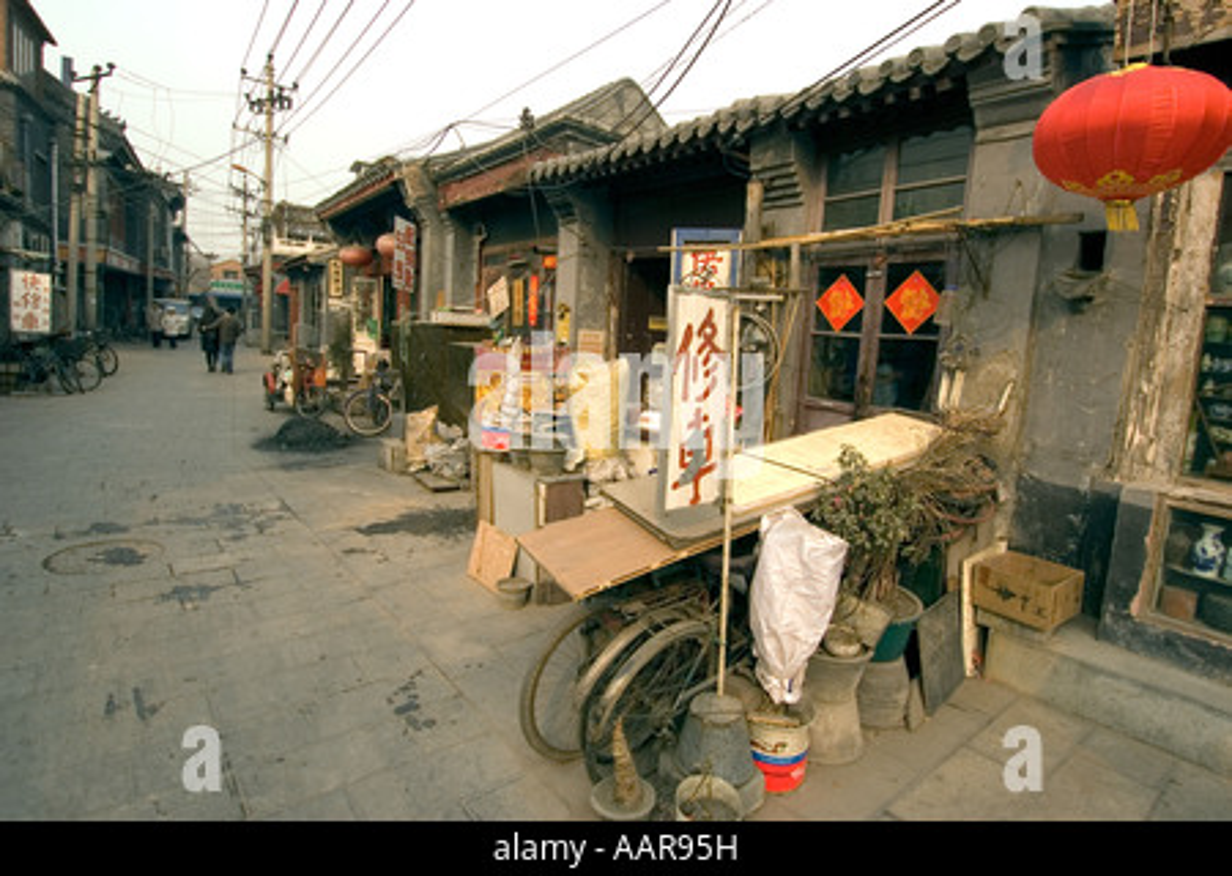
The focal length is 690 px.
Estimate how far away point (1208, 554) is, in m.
4.645
